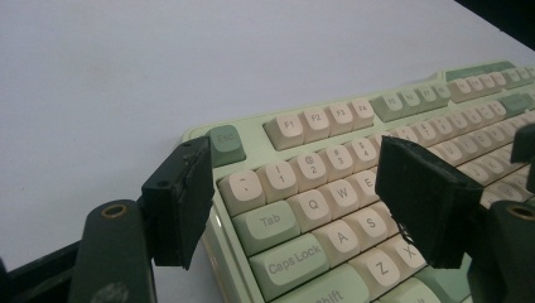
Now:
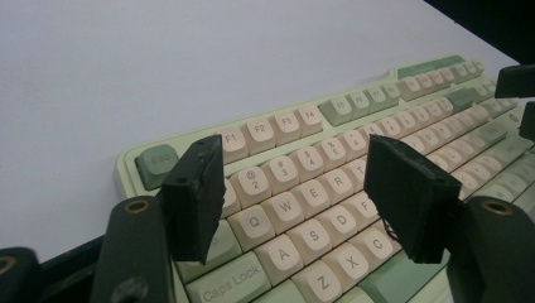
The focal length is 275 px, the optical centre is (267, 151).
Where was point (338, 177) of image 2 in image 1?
hidden
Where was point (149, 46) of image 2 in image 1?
[202, 40]
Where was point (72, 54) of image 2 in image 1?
[133, 44]
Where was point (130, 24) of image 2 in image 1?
[184, 19]
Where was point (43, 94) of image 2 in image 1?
[109, 78]
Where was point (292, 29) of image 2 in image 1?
[335, 31]
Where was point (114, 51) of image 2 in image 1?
[170, 43]
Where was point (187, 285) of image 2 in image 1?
[251, 258]
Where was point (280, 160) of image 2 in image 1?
[336, 149]
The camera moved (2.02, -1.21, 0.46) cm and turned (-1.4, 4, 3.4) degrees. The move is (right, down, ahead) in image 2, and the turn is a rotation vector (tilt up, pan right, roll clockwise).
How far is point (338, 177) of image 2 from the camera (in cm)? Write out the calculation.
Same point in image 1: hidden, so can't triangulate
Depth ≈ 15.8 cm
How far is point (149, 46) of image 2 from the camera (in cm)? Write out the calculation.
Same point in image 1: (202, 40)
Lens distortion: small
With the camera's turn undone = (202, 40) rotated by (1.4, -4, -3.4) degrees = (174, 35)
Disparity in x = 174 − 149 = 25 px
Pixels from centre = 174 − 267 = -93 px
Depth = (focal length × move right − pixels from centre × move ahead) ÷ disparity = (275 × 2.02 − (-93) × 0.46) ÷ 25 = (555.5 − (-42.78)) ÷ 25 = 598.28 ÷ 25 = 23.9 cm
